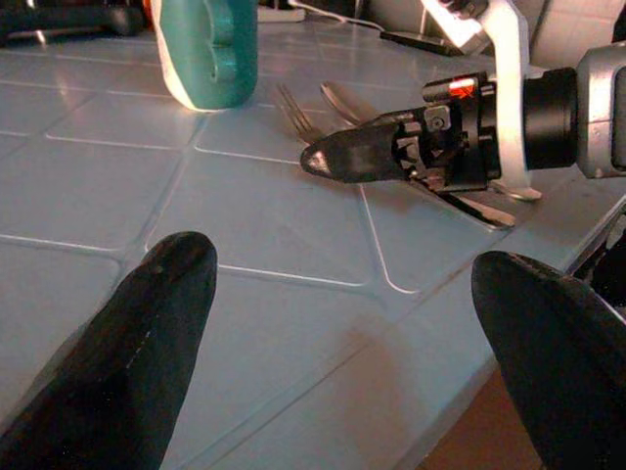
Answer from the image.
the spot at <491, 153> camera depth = 7 in
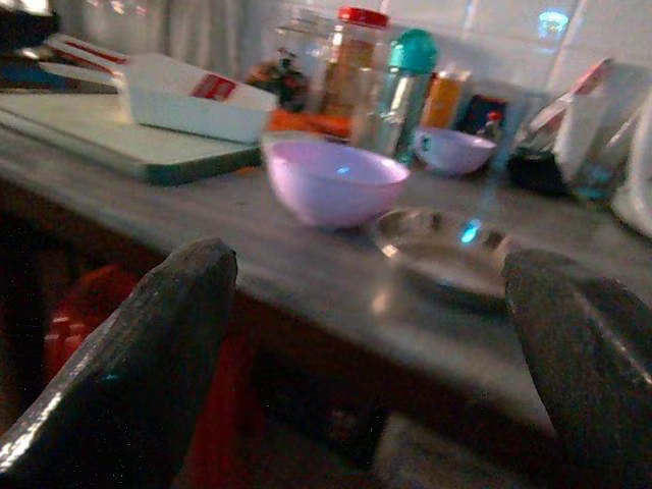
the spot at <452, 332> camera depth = 11 in
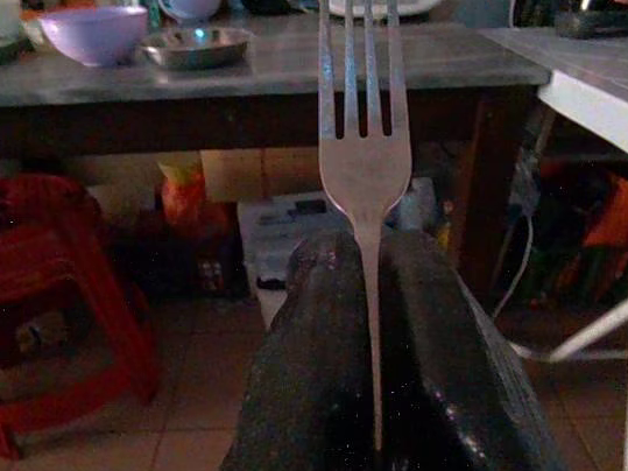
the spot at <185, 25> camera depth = 37 in
